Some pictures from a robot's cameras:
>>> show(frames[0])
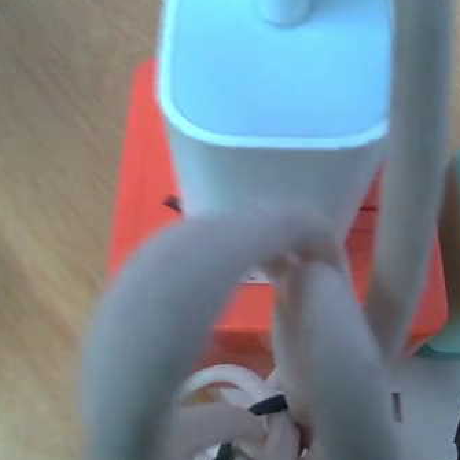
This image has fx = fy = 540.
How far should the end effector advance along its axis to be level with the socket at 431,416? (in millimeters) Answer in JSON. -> {"answer_mm": 46}
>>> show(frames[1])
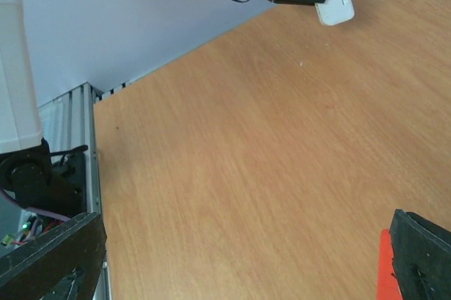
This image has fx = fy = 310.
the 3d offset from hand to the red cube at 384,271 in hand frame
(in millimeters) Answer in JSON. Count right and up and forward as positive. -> {"right_mm": 107, "up_mm": -140, "forward_mm": 95}
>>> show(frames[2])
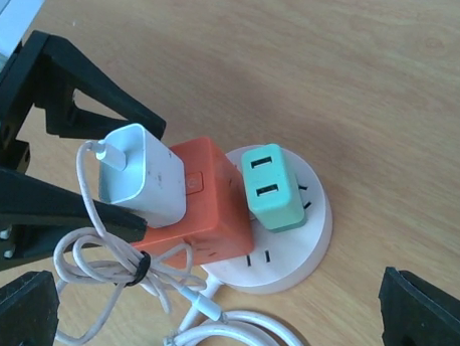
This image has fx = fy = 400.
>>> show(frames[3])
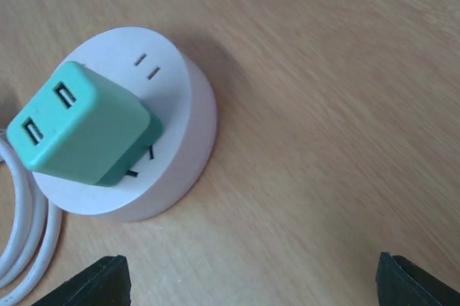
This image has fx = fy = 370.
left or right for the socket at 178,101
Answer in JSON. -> {"answer": "left"}
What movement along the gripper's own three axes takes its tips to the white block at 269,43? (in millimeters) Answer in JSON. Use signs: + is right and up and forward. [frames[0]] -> {"right_mm": 6, "up_mm": 66, "forward_mm": -8}
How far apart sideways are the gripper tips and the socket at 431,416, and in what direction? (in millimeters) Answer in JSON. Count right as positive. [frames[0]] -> {"right_mm": 62}
